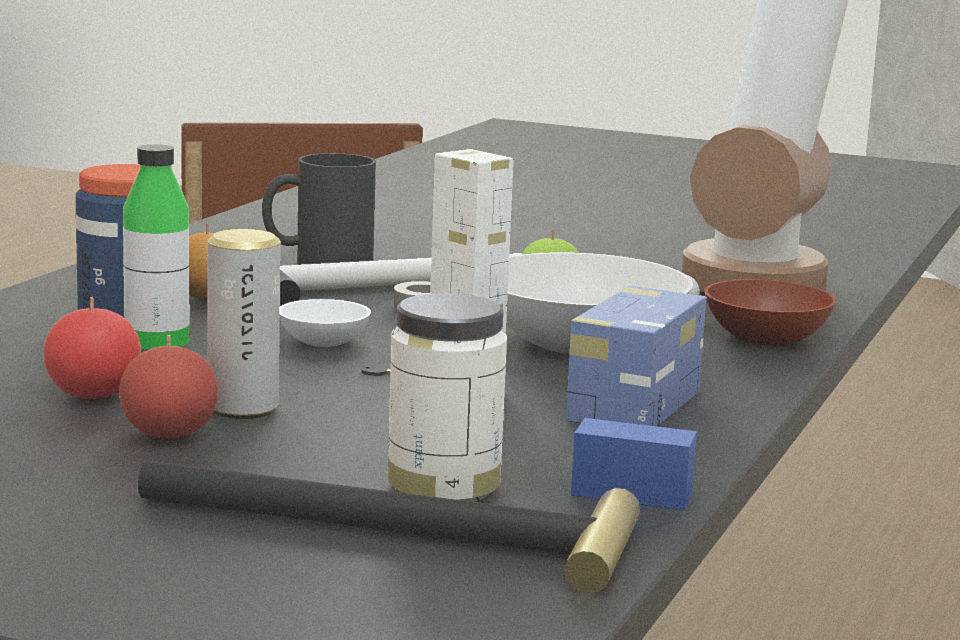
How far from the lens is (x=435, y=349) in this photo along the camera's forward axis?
1163 millimetres

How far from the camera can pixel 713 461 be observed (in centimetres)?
130.0

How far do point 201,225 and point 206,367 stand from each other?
70.9cm

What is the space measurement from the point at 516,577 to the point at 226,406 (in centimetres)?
34.5

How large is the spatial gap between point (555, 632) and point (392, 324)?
2.106 ft

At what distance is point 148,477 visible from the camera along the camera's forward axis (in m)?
1.169

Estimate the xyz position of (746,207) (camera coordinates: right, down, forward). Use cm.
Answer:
(25.3, -10.7, 173.2)

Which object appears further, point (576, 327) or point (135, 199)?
point (135, 199)

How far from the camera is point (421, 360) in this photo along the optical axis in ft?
3.833

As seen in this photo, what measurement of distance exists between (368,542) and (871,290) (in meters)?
0.841

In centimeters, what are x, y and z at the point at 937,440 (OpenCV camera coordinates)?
(108.3, 28.5, 431.4)

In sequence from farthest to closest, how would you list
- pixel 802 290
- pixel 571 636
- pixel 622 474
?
pixel 802 290, pixel 622 474, pixel 571 636

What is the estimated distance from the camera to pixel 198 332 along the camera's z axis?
1.571 meters

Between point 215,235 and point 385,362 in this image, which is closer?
point 215,235

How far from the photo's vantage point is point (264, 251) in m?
1.319

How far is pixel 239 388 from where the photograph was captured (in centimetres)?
133.9

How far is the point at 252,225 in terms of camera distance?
6.528ft
